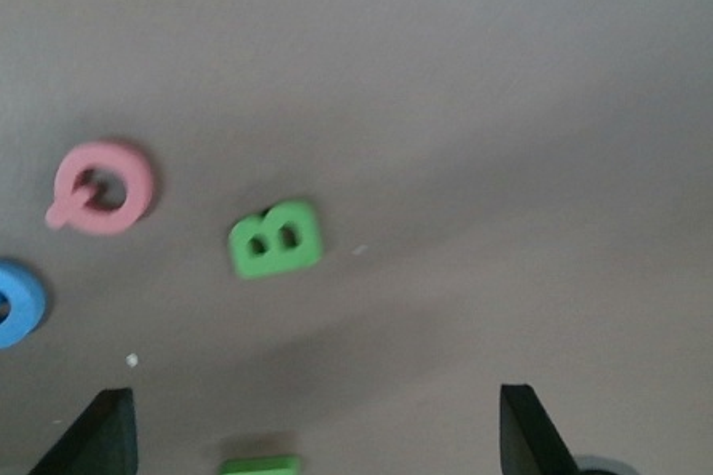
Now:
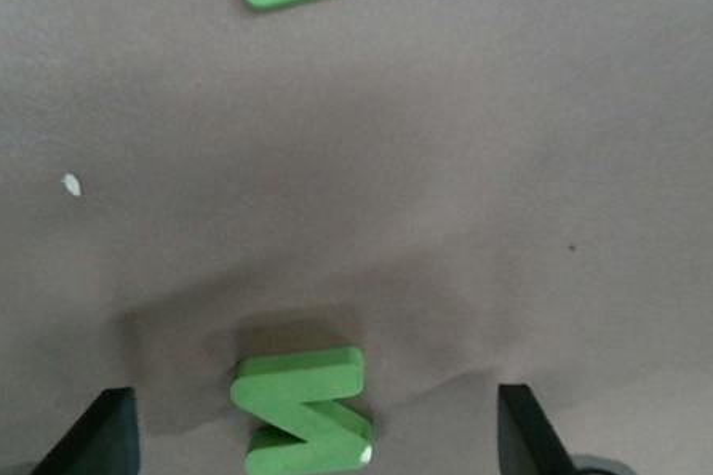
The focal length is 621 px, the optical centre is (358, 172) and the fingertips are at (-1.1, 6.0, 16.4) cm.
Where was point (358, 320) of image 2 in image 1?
[296, 442]
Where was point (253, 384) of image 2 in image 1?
out of view
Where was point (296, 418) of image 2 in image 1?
out of view
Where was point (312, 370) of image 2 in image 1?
[266, 471]
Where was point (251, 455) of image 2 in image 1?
out of view
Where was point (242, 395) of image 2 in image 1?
out of view
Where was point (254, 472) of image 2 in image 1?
out of view
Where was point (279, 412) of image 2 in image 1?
out of view
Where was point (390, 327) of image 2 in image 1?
[315, 446]
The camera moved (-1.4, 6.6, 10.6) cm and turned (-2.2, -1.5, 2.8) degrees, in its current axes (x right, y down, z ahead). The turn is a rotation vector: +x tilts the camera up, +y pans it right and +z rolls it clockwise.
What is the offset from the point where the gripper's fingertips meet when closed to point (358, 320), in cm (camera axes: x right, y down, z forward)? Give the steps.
Match in image 1: (296, 442)
Lens distortion: small
Corrected for the turn = (296, 442) rotated by (2.2, 1.5, -2.8) degrees = (326, 416)
Parallax in y = 416 - 320 = 96 px
Pixels from centre = 416 - 172 = 244 px
Depth = (focal length * move down - pixels from centre * move ahead) / parallax = (621 * 6.6 - 244 * 10.6) / 96 = (4098.6 - 2586.4) / 96 = 1512.2 / 96 = 15.8 cm
Right of the camera = (x - centre x) * depth / focal length = (358 - 358) * 15.8 / 621 = 0.0 cm
Down from the camera = (y - centre y) * depth / focal length = (320 - 172) * 15.8 / 621 = 3.8 cm
Offset = (right, down, depth) - fingertips = (0.0, 3.8, 15.8) - (-1.1, 6.0, 16.4) = (1.1, -2.2, -0.6) cm
Between the fingers? no
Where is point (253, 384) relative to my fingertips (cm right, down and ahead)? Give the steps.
Match in image 1: out of view, so can't triangulate
Estimated depth ≈ 14.5 cm
Right of the camera = (x - centre x) * depth / focal length = (253 - 358) * 14.5 / 621 = -2.5 cm
Down from the camera = (y - centre y) * depth / focal length = (384 - 172) * 14.5 / 621 = 5.0 cm
Offset = (right, down, depth) - fingertips = (-2.5, 5.0, 14.5) - (-1.1, 6.0, 16.4) = (-1.4, -1.0, -1.9) cm
Between the fingers? maybe
